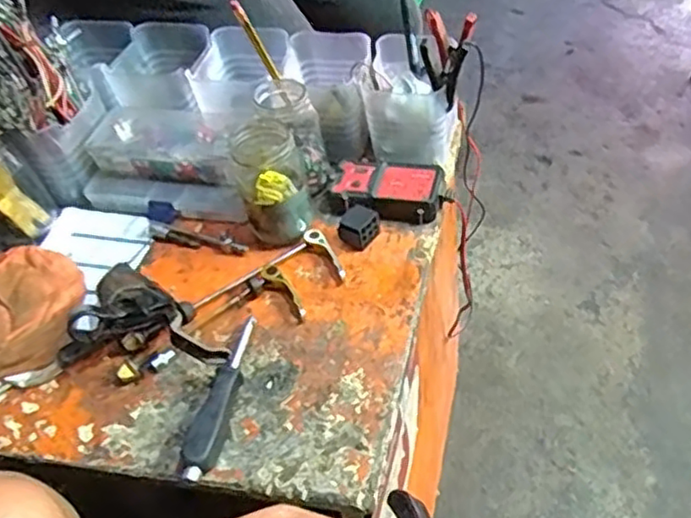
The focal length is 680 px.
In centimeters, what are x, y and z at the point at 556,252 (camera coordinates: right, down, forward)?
(40.2, -1.3, 123.8)

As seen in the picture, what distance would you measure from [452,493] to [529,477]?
116 mm

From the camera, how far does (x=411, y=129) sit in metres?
0.682

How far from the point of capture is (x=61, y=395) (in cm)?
58.2

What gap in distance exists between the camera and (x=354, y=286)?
2.015ft

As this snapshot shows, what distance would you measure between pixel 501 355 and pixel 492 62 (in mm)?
845

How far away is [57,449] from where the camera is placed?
0.545 metres

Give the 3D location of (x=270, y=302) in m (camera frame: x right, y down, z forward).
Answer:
(-0.063, 0.040, 0.614)

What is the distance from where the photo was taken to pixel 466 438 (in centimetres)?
100.4

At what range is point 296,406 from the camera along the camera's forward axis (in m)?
0.539

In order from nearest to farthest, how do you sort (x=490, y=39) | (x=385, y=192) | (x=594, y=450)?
1. (x=385, y=192)
2. (x=594, y=450)
3. (x=490, y=39)

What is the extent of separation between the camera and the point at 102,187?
0.734 metres

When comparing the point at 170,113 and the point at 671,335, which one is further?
the point at 671,335

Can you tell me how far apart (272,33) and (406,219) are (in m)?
0.273

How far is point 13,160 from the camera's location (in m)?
0.677

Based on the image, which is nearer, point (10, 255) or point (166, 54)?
point (10, 255)

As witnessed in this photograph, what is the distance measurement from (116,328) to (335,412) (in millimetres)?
194

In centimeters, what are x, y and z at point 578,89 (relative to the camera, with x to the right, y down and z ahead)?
(56.3, -40.7, 157.2)

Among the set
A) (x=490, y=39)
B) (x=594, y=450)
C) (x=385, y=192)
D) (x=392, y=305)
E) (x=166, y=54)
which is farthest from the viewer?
(x=490, y=39)

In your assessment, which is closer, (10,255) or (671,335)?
(10,255)

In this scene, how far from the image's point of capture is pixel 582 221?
1.275 m

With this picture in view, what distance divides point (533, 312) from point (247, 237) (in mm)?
643

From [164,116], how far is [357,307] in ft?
1.016
